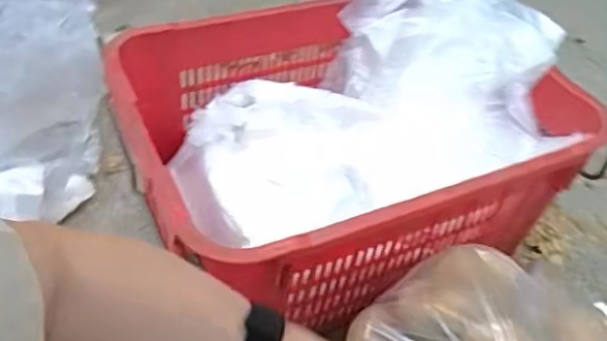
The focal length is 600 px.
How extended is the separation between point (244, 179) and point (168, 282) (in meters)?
0.57

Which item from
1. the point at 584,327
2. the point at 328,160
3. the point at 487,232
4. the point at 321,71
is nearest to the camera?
the point at 584,327

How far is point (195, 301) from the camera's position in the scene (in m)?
0.33

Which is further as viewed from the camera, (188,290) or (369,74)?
(369,74)

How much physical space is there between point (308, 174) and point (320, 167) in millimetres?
21

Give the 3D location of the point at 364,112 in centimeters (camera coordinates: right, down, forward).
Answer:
(9.6, -9.1, 93.9)

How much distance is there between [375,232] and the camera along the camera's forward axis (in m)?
0.64

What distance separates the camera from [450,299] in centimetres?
60.8

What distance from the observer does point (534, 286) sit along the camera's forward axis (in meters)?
0.66

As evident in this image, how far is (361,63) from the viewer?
995 millimetres

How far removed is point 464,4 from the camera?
90.8 centimetres

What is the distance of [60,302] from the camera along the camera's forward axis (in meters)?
0.32

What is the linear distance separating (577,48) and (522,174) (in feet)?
2.90

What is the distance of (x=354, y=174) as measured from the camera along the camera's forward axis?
0.91 m

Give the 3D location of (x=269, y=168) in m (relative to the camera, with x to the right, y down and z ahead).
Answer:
(-0.052, -0.004, 0.909)

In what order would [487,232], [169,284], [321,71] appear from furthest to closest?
1. [321,71]
2. [487,232]
3. [169,284]

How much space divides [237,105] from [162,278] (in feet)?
2.04

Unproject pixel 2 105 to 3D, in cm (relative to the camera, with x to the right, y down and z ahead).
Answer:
(-52.0, -11.4, 102.9)

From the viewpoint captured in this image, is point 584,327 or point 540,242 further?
point 540,242

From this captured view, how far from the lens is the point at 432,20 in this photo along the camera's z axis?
93.7 centimetres

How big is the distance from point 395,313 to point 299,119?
39.1 centimetres

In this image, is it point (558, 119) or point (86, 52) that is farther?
point (86, 52)

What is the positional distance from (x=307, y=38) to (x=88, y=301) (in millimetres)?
706
